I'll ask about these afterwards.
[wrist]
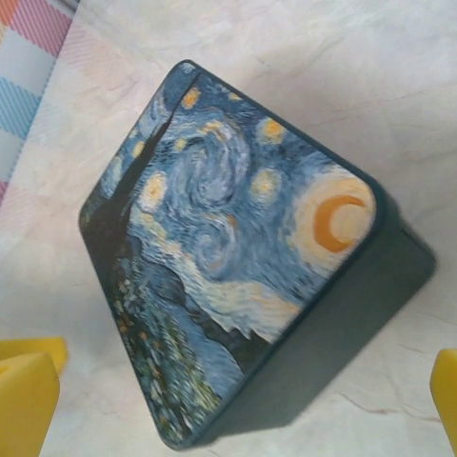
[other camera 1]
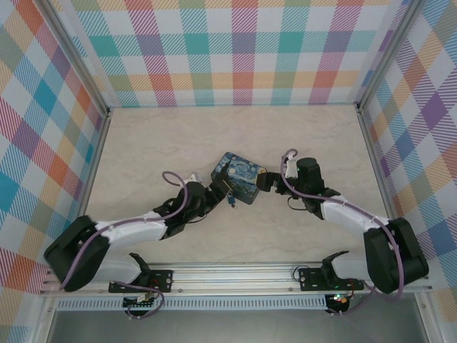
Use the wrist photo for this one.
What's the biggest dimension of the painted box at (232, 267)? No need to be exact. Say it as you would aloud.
eighteen centimetres
